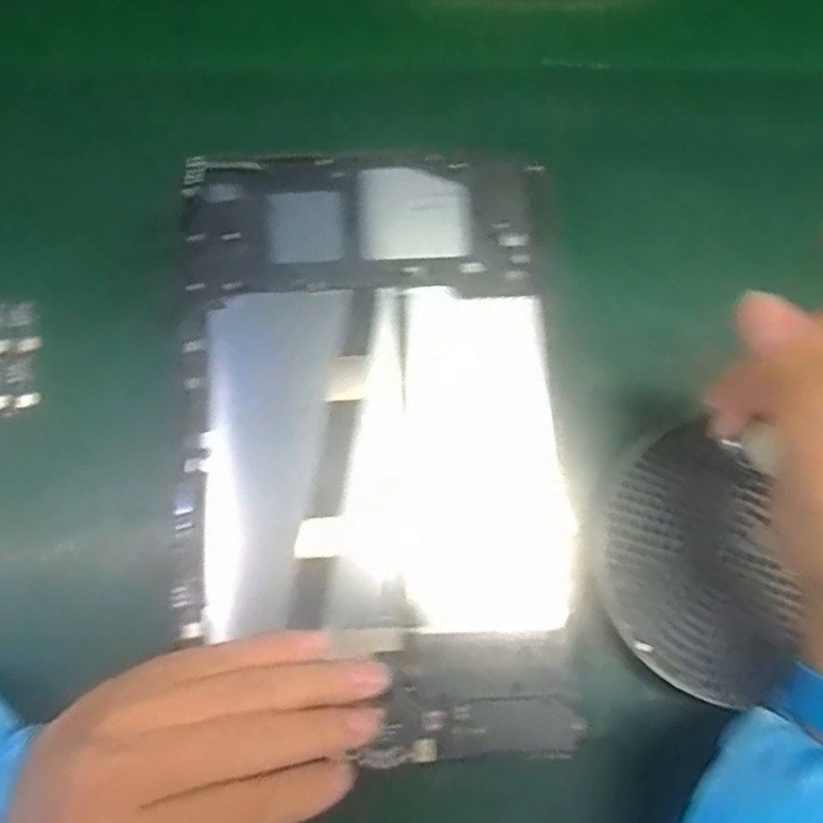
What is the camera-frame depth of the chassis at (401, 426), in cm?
28.6
